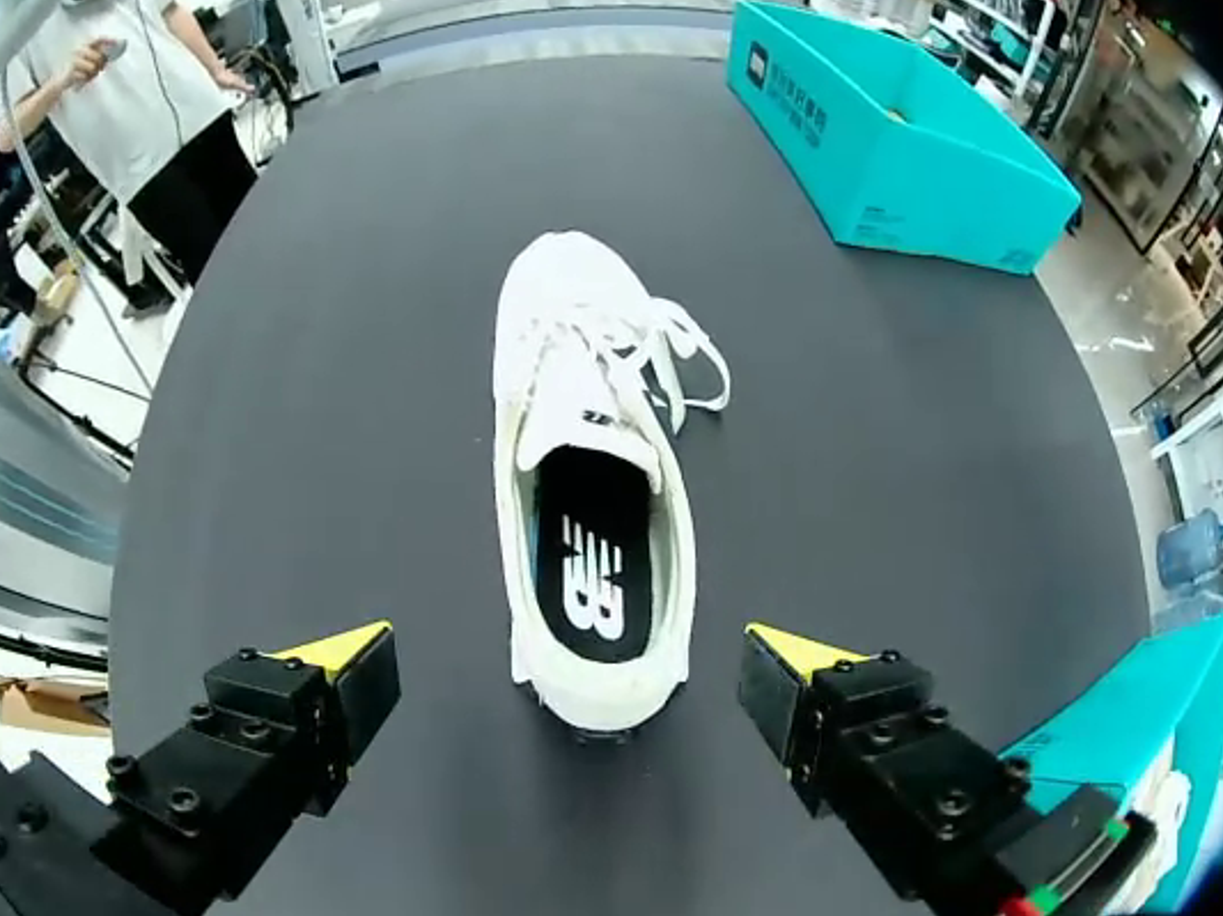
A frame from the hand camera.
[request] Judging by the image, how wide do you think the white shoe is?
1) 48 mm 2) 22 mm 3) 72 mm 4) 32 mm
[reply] 3
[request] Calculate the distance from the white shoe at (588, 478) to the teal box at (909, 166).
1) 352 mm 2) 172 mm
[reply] 1
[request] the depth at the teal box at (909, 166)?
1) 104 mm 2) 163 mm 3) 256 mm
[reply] 3
